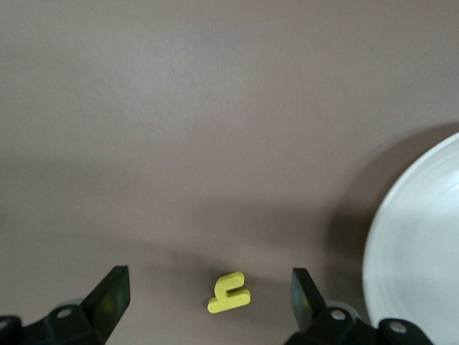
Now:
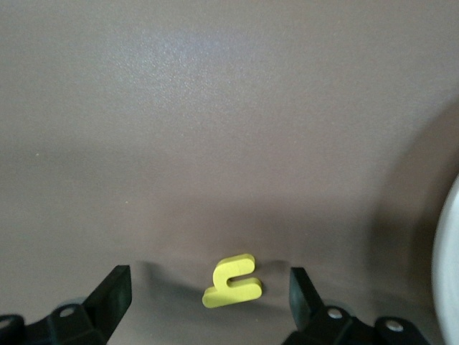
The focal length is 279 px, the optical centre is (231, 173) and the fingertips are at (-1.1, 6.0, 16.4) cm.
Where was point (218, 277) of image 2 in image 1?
[218, 290]
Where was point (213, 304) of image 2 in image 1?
[216, 310]
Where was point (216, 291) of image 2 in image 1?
[217, 300]
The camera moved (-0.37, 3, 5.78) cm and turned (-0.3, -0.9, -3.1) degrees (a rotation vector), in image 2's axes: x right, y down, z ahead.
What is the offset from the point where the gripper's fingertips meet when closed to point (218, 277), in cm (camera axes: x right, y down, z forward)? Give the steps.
In image 1: (218, 290)
Lens distortion: small, but the shift is too small to rely on once the turn is undone
Estimated depth ~ 15.2 cm
Right of the camera = (x - centre x) * depth / focal length = (218 - 231) * 15.2 / 279 = -0.7 cm
Down from the camera = (y - centre y) * depth / focal length = (277 - 173) * 15.2 / 279 = 5.7 cm
From the fingertips = (right, down, depth) - fingertips = (-0.7, 5.7, 15.2) - (-1.1, 6.0, 16.4) = (0.4, -0.3, -1.2) cm
Between the fingers? yes
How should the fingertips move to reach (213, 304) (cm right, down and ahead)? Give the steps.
In image 1: (216, 310)
Lens distortion: small
With the camera's turn undone = (216, 310) rotated by (0.3, 0.9, 3.1) degrees = (213, 307)
Disparity in y = 307 - 304 = 3 px, too small to triangulate
Estimated depth ~ 15.2 cm
Right of the camera = (x - centre x) * depth / focal length = (213 - 231) * 15.2 / 279 = -1.0 cm
Down from the camera = (y - centre y) * depth / focal length = (304 - 173) * 15.2 / 279 = 7.1 cm
From the fingertips = (right, down, depth) - fingertips = (-1.0, 7.1, 15.2) - (-1.1, 6.0, 16.4) = (0.1, 1.1, -1.2) cm
Between the fingers? maybe
